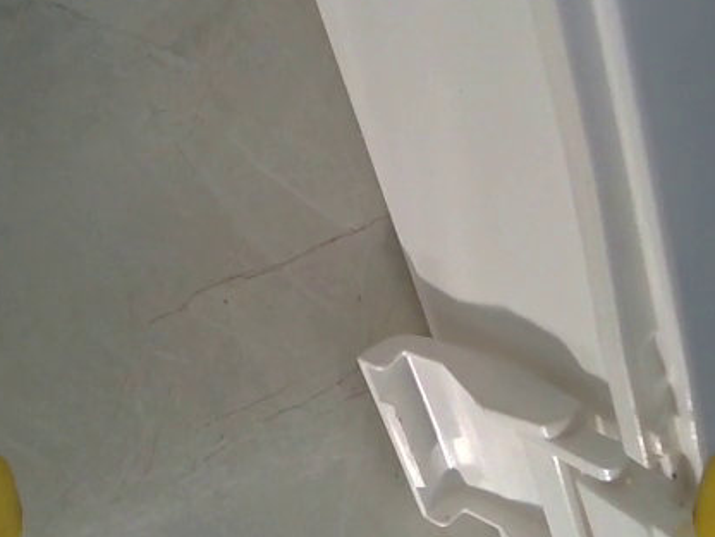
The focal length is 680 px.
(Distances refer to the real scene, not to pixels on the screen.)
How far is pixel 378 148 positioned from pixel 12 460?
0.087m

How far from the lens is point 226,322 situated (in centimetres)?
13.3

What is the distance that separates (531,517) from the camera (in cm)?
13.3

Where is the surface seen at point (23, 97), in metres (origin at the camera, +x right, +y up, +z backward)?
(-0.054, 0.027, -0.106)

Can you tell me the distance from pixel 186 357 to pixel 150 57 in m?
0.056

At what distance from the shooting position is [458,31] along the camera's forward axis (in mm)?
87

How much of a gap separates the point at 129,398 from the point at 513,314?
72 mm

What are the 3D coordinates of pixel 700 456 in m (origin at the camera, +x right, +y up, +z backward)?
(0.046, -0.025, -0.092)

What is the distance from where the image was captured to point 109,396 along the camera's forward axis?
0.408 feet

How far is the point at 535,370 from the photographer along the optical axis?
11.3 cm

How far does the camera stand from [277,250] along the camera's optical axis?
13.4 centimetres

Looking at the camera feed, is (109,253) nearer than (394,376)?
Yes

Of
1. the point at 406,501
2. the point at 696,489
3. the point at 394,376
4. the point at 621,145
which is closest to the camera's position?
the point at 621,145

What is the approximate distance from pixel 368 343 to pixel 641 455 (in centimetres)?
7.0

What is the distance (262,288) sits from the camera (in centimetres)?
13.5

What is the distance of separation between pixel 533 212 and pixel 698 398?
32mm

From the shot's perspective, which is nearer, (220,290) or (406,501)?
(220,290)

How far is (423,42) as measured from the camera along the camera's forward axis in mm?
96

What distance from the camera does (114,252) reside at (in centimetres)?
11.9

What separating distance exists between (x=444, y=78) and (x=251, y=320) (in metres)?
0.064

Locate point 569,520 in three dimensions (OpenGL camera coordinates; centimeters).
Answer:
(3.5, -4.1, -11.2)

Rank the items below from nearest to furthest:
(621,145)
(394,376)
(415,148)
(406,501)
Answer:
1. (621,145)
2. (415,148)
3. (394,376)
4. (406,501)

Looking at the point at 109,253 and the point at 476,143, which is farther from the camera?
the point at 109,253
